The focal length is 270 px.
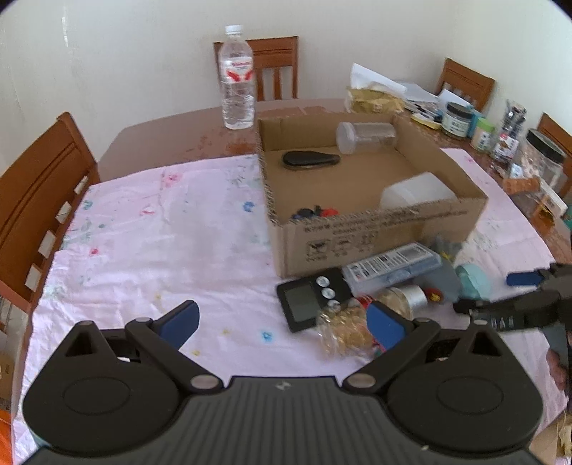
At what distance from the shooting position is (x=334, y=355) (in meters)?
0.196

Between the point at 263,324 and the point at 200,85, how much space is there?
1.232 metres

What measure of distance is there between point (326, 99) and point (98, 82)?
112.2 centimetres

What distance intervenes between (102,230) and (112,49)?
1.139 m

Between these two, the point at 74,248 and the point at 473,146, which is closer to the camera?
the point at 74,248

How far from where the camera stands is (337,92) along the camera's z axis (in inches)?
48.69

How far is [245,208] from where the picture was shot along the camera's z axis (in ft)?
1.103

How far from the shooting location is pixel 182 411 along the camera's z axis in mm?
47

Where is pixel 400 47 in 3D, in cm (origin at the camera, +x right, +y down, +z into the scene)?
(63.8, -105.3, 106.2)

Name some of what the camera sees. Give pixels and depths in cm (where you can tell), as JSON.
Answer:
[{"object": "cardboard box", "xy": [378, 229], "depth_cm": 23.3}, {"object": "water bottle", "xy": [237, 78]}, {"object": "black scale", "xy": [311, 298], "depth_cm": 24.1}, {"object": "tissue pack", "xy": [375, 100], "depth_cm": 51.5}, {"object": "clear jar", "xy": [366, 137]}, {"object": "white container", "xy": [416, 191], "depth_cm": 27.3}]

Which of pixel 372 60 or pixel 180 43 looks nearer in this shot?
pixel 180 43

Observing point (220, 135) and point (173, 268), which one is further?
point (220, 135)

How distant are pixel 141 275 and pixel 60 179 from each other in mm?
359

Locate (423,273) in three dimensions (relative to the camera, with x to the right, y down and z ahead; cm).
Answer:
(12.8, 3.0, 21.8)

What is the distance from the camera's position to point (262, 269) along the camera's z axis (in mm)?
272

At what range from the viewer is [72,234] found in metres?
0.307

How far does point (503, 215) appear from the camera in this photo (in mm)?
330

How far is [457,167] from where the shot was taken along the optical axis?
11.01 inches
